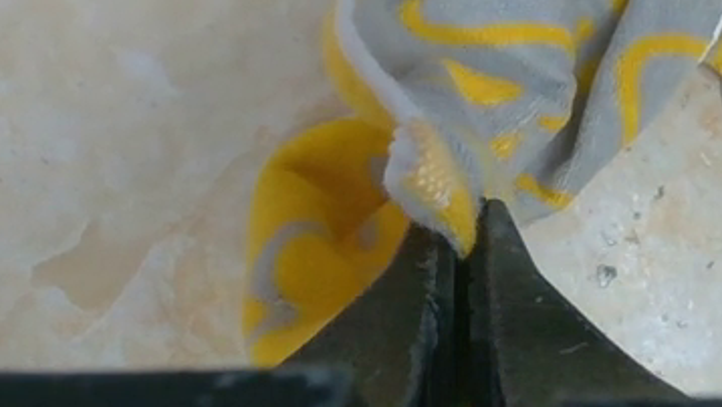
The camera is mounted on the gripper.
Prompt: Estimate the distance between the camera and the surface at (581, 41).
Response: around 13.5 in

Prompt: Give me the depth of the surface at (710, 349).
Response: around 14.2 in

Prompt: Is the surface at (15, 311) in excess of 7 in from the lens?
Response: yes

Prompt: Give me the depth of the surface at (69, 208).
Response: around 13.4 in

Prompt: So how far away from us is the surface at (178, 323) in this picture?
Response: around 13.5 in

